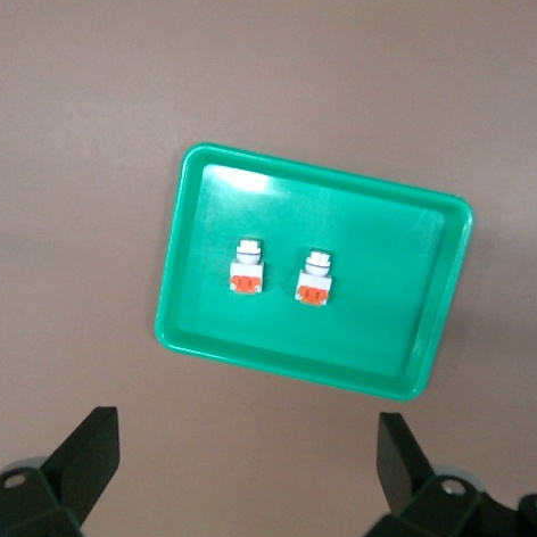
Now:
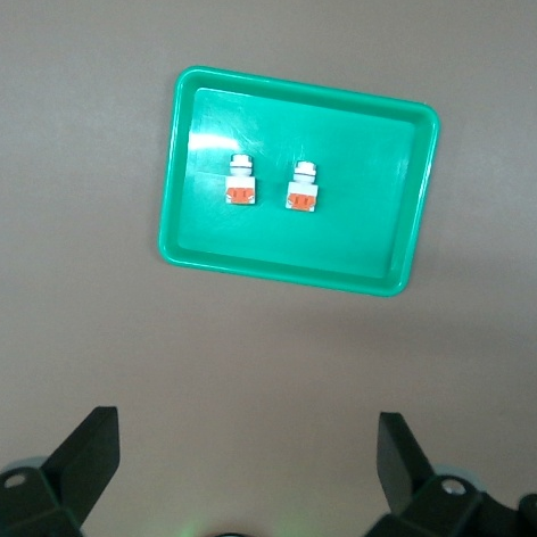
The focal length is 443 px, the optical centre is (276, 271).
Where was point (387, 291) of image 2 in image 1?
[401, 395]
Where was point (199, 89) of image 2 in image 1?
[208, 165]
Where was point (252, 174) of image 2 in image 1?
[260, 261]
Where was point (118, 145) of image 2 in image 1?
[118, 219]
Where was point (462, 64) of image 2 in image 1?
[503, 151]
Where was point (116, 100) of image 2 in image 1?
[118, 172]
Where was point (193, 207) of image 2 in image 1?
[195, 289]
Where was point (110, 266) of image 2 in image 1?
[104, 345]
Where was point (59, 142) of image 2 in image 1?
[56, 213]
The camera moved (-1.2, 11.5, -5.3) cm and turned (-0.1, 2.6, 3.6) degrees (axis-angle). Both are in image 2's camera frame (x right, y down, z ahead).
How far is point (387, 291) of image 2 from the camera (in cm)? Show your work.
Same point in image 1: (401, 395)
Lens distortion: small
With the camera's turn undone = (401, 395) rotated by (0.1, -2.6, -3.6) degrees = (387, 385)
Parallax in y = 385 - 291 = 94 px
Pixels from centre = 385 - 271 = 114 px
Depth = (focal length * move down - pixels from centre * move ahead) / parallax = (443 * 11.5 - 114 * (-5.3)) / 94 = (5094.5 - (-604.2)) / 94 = 5698.7 / 94 = 60.6 cm
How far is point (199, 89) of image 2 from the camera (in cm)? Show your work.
Same point in image 1: (208, 165)
Lens distortion: small
With the camera's turn undone = (208, 165) rotated by (0.1, -2.6, -3.6) degrees = (181, 168)
Parallax in y = 168 - 89 = 79 px
Pixels from centre = 168 - 271 = -103 px
Depth = (focal length * move down - pixels from centre * move ahead) / parallax = (443 * 11.5 - (-103) * (-5.3)) / 79 = (5094.5 - 545.9) / 79 = 4548.6 / 79 = 57.6 cm
